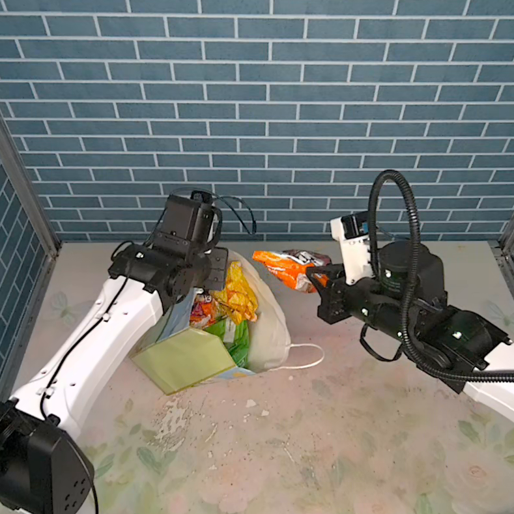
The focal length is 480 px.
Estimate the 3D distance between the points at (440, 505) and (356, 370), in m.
0.292
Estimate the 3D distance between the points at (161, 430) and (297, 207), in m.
0.615
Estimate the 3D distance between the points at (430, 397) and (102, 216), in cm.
89.1
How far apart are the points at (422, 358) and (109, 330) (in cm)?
34.5
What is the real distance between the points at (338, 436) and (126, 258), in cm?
56.0
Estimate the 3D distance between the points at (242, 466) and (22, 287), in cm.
69.3
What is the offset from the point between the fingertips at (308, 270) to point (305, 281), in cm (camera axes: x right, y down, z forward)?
-0.4, 1.7, 0.3
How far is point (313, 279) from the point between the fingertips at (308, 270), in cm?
1.9
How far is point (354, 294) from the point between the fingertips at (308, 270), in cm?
11.7
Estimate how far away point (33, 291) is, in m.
1.212
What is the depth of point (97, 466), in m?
0.877
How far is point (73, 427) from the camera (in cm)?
46.4
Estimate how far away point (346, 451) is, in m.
0.897
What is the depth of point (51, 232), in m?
1.255
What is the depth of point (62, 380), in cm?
47.0
